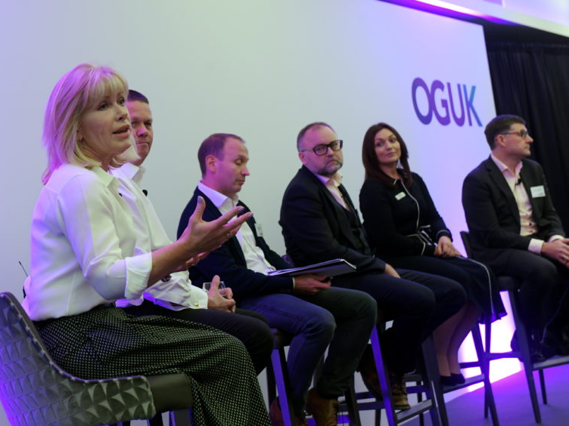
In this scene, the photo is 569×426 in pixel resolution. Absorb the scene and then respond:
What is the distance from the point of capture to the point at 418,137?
5192 millimetres

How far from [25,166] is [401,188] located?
202 cm

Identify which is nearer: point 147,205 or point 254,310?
point 147,205

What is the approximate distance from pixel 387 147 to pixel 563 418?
1.71 metres

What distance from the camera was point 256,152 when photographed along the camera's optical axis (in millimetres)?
3957

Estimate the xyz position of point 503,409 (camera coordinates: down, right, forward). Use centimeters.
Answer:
(115, 128, 423)

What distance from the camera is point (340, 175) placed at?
377 centimetres

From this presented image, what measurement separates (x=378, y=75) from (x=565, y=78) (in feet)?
11.5

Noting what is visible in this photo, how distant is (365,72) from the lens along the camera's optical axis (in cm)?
486

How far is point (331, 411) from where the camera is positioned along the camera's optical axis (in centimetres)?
295

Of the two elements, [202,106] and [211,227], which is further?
[202,106]

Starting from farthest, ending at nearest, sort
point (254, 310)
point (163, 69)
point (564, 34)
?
1. point (564, 34)
2. point (163, 69)
3. point (254, 310)

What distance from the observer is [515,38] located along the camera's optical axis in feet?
23.3

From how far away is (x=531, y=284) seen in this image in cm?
401

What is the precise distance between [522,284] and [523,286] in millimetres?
33

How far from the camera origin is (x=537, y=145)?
713cm

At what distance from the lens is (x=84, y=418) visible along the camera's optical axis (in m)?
1.65

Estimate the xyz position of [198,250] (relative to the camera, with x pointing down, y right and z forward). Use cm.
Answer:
(9, -20, 173)

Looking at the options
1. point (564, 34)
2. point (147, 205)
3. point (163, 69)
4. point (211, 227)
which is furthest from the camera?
point (564, 34)

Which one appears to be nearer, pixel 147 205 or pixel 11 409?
pixel 11 409

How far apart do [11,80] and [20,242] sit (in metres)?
0.66

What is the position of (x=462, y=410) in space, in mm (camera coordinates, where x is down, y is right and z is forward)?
(1213, 1092, 4456)

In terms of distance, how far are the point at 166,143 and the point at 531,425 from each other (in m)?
2.35
